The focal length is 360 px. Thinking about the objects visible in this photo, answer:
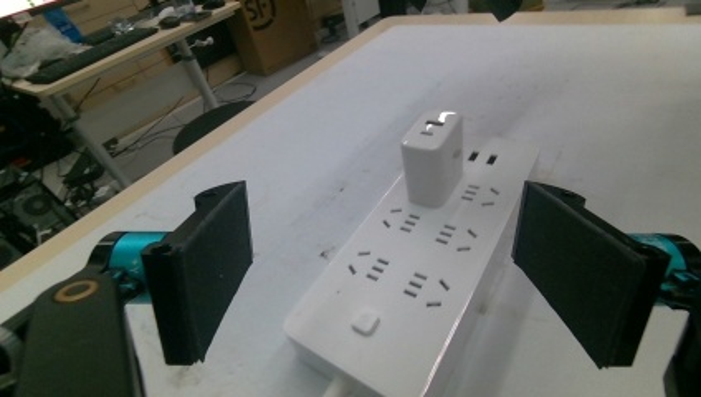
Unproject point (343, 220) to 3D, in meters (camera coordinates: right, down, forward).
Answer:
(-0.007, 0.018, 0.299)

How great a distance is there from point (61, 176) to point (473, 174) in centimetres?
246.7

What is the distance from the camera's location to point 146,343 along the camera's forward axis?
247mm

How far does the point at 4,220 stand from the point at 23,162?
1.101 meters

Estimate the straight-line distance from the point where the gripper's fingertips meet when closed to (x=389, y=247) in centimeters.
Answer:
11.8

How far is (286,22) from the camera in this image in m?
2.576

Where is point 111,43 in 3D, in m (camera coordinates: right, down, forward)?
(-0.832, -0.539, 1.237)

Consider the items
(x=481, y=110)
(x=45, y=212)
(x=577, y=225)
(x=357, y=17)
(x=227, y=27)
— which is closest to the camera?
(x=577, y=225)

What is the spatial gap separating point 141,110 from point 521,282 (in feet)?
5.985

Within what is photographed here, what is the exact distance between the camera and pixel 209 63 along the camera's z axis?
2518mm

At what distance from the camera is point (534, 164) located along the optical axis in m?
0.260

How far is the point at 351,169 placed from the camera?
35.2cm

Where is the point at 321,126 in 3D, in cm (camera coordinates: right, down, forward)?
(-3.5, -8.7, 43.1)

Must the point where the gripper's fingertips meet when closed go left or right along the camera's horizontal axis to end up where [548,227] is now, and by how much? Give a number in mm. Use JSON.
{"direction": "right", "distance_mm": 40}

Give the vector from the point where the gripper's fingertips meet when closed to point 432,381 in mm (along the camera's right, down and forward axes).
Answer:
(28, 77, 51)

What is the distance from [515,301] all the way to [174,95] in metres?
1.885

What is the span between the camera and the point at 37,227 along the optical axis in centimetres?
127.6

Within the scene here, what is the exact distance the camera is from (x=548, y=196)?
0.091 m

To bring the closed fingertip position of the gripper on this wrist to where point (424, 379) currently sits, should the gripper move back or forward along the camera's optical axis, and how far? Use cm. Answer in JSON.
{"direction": "forward", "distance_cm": 5.1}

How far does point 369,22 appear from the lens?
2.441m

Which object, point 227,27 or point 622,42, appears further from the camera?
point 227,27

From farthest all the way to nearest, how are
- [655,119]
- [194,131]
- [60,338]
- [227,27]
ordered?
1. [227,27]
2. [194,131]
3. [655,119]
4. [60,338]

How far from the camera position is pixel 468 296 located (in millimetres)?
191

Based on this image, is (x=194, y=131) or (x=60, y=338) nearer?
(x=60, y=338)

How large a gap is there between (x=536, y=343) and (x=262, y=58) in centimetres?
266.3

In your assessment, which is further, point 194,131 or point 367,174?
point 194,131

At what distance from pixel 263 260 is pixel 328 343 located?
11.5 centimetres
